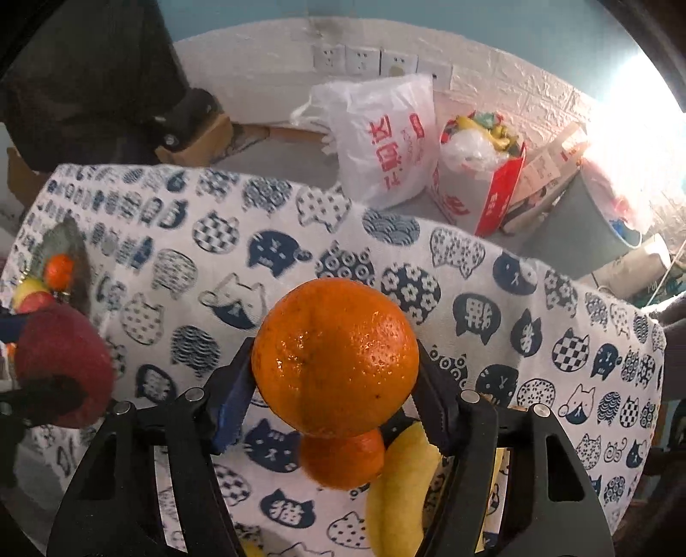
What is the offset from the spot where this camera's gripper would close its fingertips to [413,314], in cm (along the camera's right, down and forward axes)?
(5.2, -1.3, 3.4)

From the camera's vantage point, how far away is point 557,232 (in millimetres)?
466

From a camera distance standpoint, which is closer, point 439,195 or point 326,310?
point 326,310

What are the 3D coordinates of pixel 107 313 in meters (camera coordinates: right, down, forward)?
(-0.200, 0.032, 0.172)

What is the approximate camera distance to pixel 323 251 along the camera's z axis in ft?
0.607

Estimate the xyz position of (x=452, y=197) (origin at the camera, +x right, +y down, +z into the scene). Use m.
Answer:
(0.248, -0.163, 0.485)

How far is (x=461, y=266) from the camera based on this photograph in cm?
16.8

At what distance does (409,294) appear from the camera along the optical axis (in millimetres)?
166

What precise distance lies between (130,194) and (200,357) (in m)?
0.216

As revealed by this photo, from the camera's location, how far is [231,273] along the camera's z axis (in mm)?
184

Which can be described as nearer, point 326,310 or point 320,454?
point 326,310

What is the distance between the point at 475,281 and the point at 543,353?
8.3 cm

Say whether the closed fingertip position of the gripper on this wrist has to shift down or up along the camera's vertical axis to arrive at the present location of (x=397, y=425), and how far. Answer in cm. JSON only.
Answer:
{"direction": "down", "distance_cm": 6.1}

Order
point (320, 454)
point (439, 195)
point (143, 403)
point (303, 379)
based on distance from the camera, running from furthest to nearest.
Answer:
point (439, 195), point (143, 403), point (320, 454), point (303, 379)

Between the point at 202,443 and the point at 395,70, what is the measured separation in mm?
692

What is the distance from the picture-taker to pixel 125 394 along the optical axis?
14.3 centimetres

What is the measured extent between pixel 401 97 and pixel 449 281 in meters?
0.471

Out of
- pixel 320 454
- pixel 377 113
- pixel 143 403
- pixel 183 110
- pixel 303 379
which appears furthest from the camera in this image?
pixel 183 110

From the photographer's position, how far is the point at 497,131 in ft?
1.373

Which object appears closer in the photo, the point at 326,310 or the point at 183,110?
the point at 326,310

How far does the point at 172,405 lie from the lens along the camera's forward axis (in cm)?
6.5

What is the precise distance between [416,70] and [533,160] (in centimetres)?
35.0

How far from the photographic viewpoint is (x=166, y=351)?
0.529 ft

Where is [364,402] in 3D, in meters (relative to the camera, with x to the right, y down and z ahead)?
(0.010, 0.040, 0.077)

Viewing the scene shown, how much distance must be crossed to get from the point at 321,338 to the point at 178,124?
0.831 meters

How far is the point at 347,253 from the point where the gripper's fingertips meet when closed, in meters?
0.074

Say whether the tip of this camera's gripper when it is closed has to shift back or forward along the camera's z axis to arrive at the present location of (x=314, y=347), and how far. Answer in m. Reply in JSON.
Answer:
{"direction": "back", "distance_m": 0.049}
